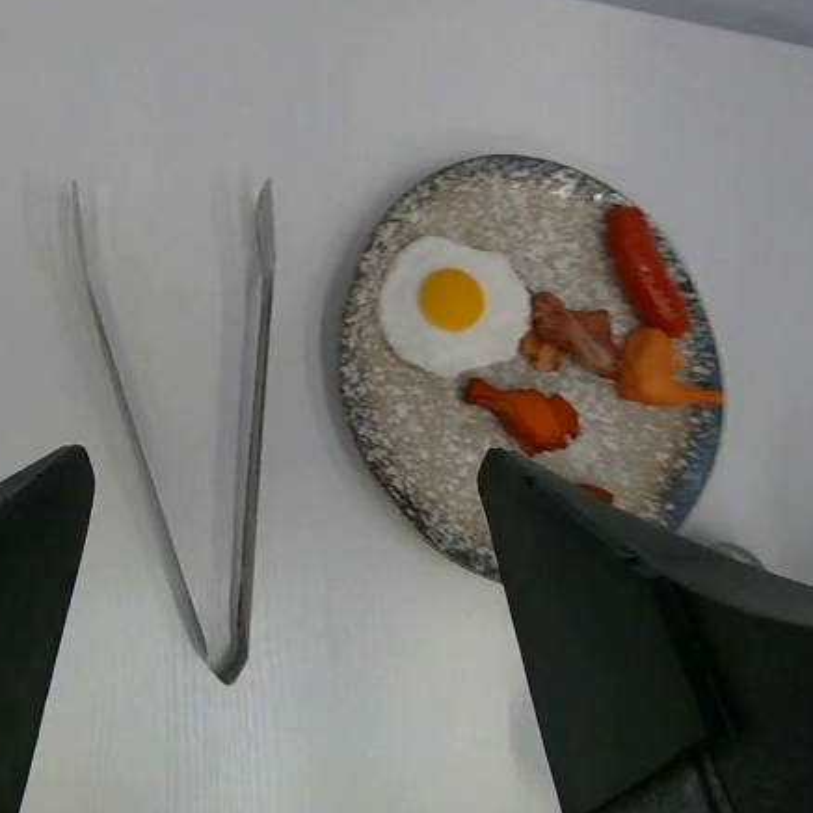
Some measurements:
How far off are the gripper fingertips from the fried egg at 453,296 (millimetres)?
about 305 millimetres

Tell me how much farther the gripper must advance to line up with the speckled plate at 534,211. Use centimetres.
about 31.5 centimetres

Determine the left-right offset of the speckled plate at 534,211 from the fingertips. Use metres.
right by 0.156 metres

